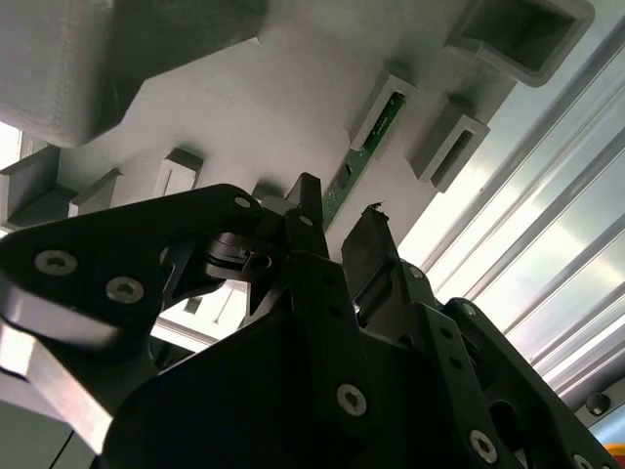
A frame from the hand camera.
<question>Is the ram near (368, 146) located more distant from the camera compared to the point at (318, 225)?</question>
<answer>yes</answer>
